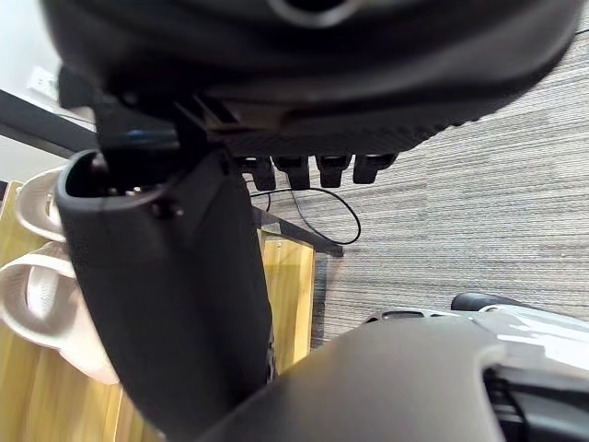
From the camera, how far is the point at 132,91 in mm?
45

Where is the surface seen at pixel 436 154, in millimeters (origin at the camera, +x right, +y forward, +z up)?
(292, 591, 154)

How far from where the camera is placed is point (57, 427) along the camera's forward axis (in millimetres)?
294

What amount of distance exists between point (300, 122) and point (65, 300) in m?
0.339

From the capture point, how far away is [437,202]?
22.14 inches

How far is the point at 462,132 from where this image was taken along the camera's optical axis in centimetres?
57.5

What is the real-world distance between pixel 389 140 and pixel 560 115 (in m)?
0.656

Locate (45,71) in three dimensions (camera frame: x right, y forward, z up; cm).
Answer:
(-80.7, 84.3, 48.9)

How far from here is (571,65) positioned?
50.8 centimetres

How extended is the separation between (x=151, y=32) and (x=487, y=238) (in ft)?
1.936

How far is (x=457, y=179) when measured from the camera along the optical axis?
55.4 cm

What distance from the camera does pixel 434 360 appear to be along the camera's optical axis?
66 millimetres

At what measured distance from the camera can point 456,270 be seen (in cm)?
51.4

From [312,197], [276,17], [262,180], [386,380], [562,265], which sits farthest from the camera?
[312,197]

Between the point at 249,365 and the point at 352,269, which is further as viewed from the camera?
the point at 352,269

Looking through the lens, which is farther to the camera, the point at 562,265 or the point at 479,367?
the point at 562,265

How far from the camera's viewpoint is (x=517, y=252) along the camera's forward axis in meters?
0.475

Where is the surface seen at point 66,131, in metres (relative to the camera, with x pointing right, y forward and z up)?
(-0.175, 0.203, 0.071)

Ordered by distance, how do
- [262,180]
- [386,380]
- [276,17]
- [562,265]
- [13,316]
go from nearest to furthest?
[276,17] < [386,380] < [262,180] < [13,316] < [562,265]

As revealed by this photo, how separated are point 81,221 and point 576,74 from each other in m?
0.774

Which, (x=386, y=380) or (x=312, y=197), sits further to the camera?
(x=312, y=197)

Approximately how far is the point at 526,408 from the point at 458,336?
2.4 centimetres

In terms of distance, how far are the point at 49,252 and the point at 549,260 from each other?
69.3 centimetres
